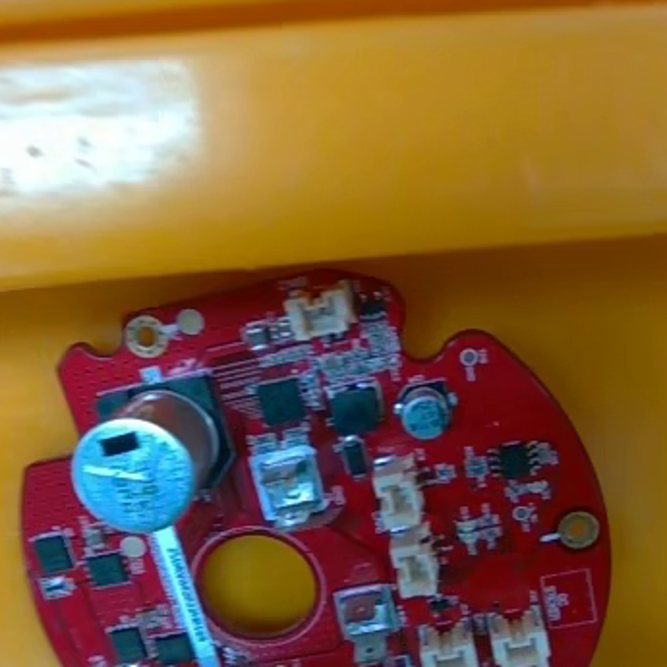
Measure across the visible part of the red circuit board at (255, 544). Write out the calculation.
True span ≈ 9.0 cm
Opposite edges: (30, 572), (602, 502)
Span in the image = √((602 - 30)² + (572 - 502)²) = 576 px
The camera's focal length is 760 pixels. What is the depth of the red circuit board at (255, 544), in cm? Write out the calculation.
Distance = focal length × true span / span in the image = 760 × 9.0 / 576 = 11.9 cm
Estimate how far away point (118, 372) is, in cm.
11.0
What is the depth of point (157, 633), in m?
0.123
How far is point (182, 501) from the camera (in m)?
0.099
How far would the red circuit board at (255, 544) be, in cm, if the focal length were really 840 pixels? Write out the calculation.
Distance = focal length × true span / span in the image = 840 × 9.0 / 576 = 13.1 cm
